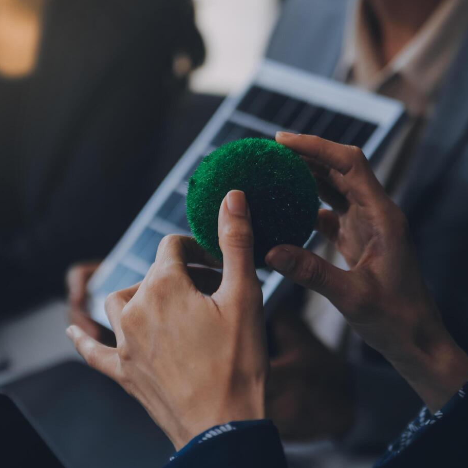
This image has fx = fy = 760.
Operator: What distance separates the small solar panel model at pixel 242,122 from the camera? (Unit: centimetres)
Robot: 58.5
